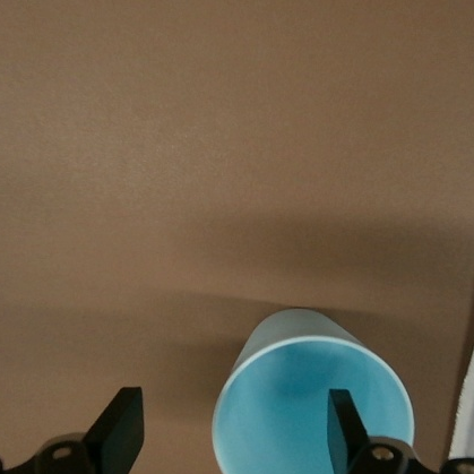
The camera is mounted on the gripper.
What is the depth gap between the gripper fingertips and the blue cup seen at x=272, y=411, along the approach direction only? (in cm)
7cm.
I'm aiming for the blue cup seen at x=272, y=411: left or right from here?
Right.
